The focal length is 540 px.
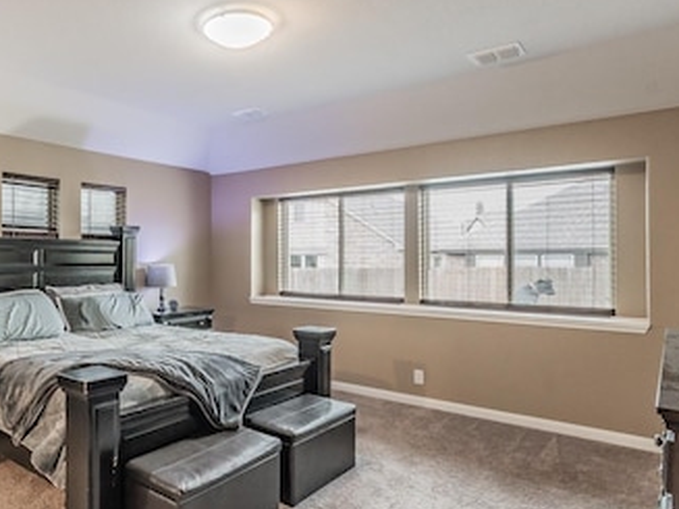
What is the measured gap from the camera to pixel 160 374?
258 cm

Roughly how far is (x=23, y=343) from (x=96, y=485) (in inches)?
68.3

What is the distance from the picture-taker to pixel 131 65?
383 cm

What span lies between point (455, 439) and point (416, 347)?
1.10m

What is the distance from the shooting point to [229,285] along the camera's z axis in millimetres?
6295

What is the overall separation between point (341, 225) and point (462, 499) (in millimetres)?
3365

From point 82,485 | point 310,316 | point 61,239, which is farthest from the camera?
point 310,316

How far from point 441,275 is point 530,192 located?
1004 millimetres

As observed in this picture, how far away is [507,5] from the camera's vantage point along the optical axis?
342cm

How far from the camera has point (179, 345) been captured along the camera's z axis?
350 cm

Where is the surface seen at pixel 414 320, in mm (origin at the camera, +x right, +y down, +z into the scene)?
(628, 636, 5251)

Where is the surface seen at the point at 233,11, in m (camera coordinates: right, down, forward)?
(-0.62, -1.35, 3.07)

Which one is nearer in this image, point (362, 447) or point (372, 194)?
point (362, 447)

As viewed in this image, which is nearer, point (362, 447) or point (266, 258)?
point (362, 447)

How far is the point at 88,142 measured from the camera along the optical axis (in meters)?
4.81

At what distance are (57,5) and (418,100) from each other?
9.51 ft

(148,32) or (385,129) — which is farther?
(385,129)

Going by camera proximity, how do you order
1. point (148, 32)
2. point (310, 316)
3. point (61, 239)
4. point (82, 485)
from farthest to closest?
point (310, 316), point (61, 239), point (148, 32), point (82, 485)

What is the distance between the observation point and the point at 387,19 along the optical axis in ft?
11.3

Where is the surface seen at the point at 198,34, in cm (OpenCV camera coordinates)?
(-92, -140, 343)

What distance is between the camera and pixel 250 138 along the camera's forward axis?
18.8 ft

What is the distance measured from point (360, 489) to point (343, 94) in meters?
3.18

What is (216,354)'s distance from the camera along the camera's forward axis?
3.14m
